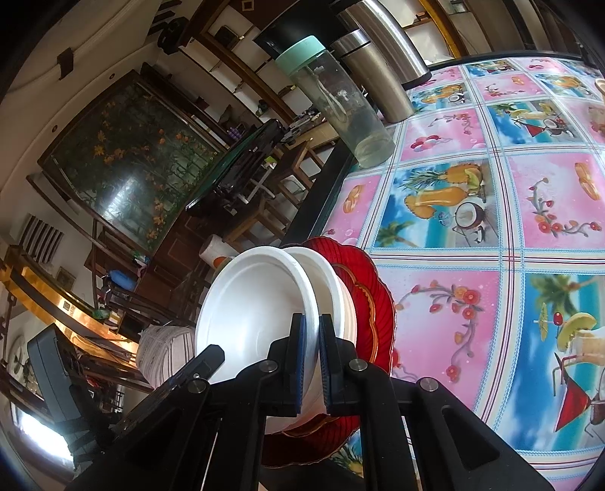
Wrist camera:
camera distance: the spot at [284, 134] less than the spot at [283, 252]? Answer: no
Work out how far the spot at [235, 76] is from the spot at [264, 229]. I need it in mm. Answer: 2144 millimeters
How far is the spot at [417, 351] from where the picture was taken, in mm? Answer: 147 millimeters
